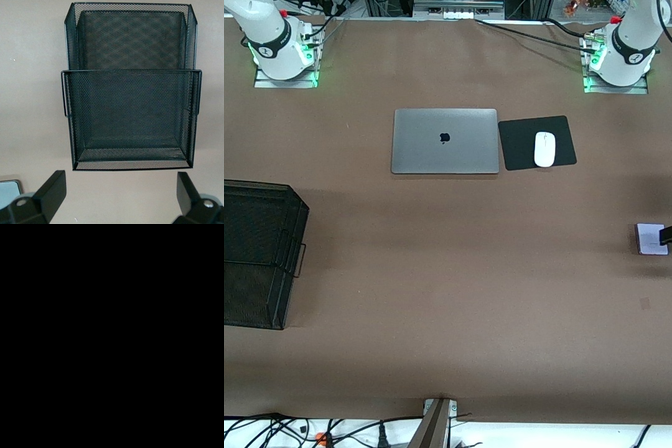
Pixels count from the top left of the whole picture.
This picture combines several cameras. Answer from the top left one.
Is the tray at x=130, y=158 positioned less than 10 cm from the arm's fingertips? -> No.
